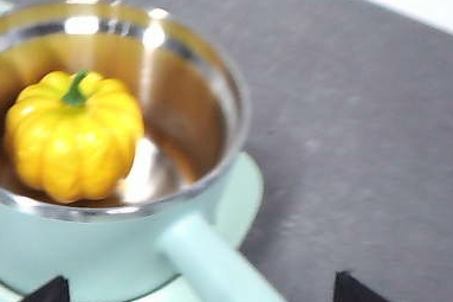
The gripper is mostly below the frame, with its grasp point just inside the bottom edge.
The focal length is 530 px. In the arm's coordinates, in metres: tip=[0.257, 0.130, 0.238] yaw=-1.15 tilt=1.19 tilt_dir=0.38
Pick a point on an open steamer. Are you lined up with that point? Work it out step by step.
Open steamer: at (84, 237)
Spot straight below the gripper: below the picture
Offset right in the picture ≈ -0.043 m
Offset up in the picture ≈ 0.080 m
Picture right, in the arm's axes = (cos(yaw), sin(yaw)) = (cos(-1.15), sin(-1.15)) = (0.408, -0.913)
Picture up, in the arm's axes = (-sin(yaw), cos(yaw)) = (0.913, 0.408)
Move = offset right * picture right + offset up * picture up = -0.043 * (0.408, -0.913) + 0.080 * (0.913, 0.408) = (0.055, 0.072) m
New position = tip + move = (0.257, 0.130) + (0.055, 0.072) = (0.312, 0.202) m
Distance to move = sqrt(0.055^2 + 0.072^2) = 0.091 m
Lined up (within 0.02 m)? 0.091 >= 0.02, so no
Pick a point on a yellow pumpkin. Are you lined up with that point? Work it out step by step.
Yellow pumpkin: at (72, 134)
Spot straight below the gripper: below the picture
Offset right in the picture ≈ -0.064 m
Offset up in the picture ≈ 0.159 m
Picture right, in the arm's axes = (cos(yaw), sin(yaw)) = (cos(-1.15), sin(-1.15)) = (0.408, -0.913)
Picture up, in the arm's axes = (-sin(yaw), cos(yaw)) = (0.913, 0.408)
Move = offset right * picture right + offset up * picture up = -0.064 * (0.408, -0.913) + 0.159 * (0.913, 0.408) = (0.119, 0.123) m
New position = tip + move = (0.257, 0.130) + (0.119, 0.123) = (0.376, 0.253) m
Distance to move = sqrt(0.119^2 + 0.123^2) = 0.171 m
Lined up (within 0.02 m)? 0.171 >= 0.02, so no
